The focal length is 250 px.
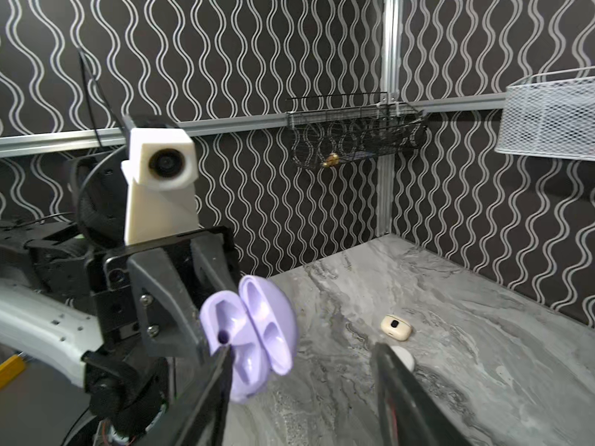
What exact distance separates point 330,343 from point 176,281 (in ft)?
1.354

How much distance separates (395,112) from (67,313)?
0.850 metres

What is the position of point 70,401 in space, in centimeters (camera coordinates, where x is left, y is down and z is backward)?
(37.2, 27.6, -42.3)

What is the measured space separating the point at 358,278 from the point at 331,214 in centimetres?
23.9

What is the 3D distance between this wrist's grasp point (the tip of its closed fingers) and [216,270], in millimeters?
86

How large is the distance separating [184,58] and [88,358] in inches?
20.46

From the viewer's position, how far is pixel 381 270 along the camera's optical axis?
27.07 inches

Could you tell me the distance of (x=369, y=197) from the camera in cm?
88.6

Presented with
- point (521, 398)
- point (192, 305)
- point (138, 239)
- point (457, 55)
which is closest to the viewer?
point (192, 305)

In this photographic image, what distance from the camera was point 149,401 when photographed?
1.218 ft

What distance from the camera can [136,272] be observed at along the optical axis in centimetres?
15.4

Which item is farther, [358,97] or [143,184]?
[358,97]

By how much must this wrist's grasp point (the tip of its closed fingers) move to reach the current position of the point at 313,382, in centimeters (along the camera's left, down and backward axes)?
(-2.6, 20.1, -32.6)

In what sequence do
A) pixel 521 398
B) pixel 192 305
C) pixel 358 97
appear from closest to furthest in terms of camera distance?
pixel 192 305 → pixel 521 398 → pixel 358 97

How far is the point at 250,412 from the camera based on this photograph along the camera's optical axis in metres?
0.388

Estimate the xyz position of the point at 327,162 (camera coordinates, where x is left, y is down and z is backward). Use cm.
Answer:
(-7.4, -13.8, -60.1)

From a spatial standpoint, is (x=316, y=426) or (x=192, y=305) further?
(x=316, y=426)

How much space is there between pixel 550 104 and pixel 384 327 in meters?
0.442

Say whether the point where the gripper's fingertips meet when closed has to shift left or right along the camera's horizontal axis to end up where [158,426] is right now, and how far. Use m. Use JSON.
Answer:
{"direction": "left", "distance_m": 0.034}

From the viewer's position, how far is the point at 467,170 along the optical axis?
64.3 cm

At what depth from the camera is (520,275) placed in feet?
1.907

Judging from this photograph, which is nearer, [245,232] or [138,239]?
[138,239]

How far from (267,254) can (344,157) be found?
1.150ft

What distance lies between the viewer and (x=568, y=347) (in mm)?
434

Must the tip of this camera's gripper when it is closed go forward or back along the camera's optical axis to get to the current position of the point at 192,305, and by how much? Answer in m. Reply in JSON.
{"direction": "forward", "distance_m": 0.041}

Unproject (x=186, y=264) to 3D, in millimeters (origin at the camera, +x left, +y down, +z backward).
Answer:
(80, 28, -183)

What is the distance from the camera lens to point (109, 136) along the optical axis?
48.7cm
